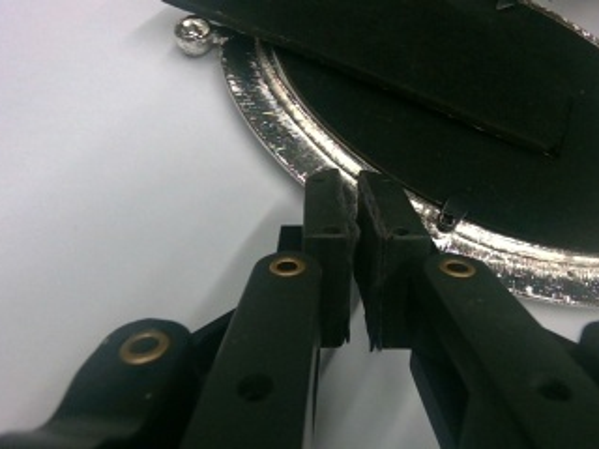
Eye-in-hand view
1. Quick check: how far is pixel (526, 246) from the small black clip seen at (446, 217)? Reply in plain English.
About 0.8 inches.
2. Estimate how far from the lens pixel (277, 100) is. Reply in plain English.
That's 4.5 inches.
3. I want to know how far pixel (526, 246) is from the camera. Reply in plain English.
Estimated at 3.9 inches.
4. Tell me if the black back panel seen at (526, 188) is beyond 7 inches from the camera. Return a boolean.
false
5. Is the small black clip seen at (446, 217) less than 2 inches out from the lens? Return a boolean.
false
